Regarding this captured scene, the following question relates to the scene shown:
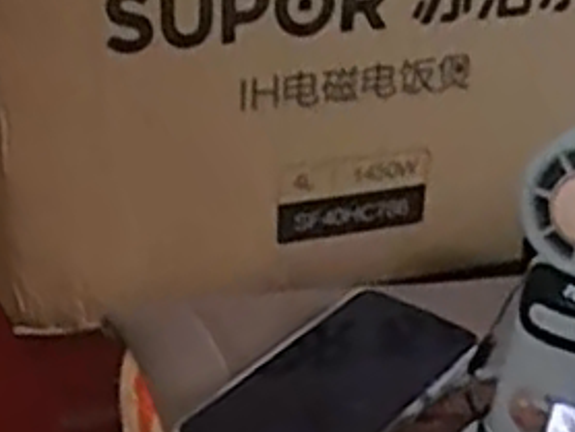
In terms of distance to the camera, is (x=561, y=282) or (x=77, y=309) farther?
(x=77, y=309)

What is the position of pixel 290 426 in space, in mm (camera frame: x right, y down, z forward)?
(2, 143, 813)

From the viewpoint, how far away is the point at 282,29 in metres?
0.664

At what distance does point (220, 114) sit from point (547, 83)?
0.212 meters

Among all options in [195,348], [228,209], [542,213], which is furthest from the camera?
[228,209]

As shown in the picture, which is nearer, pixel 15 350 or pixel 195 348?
pixel 195 348

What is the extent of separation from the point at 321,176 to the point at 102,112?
0.142m

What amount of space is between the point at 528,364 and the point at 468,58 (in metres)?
0.249

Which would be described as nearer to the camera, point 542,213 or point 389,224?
point 542,213

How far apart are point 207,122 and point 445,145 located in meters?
0.158

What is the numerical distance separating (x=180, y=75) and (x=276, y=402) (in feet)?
0.831

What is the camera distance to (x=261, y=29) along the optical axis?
2.167ft

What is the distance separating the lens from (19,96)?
2.062ft

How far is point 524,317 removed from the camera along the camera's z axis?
1.671 feet

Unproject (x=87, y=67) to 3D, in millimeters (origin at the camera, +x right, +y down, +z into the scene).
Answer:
(-105, -78, 633)

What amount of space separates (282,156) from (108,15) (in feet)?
0.450

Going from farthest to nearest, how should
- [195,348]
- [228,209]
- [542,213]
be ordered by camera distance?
[228,209] > [195,348] > [542,213]

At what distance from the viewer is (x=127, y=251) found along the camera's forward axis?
0.689m

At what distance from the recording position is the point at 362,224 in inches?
29.16

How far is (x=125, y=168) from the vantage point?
0.662 m

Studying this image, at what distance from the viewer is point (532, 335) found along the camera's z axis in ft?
1.689

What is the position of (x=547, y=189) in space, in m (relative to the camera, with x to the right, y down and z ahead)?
(0.101, -0.010, 0.471)

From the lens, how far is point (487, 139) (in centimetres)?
74.8
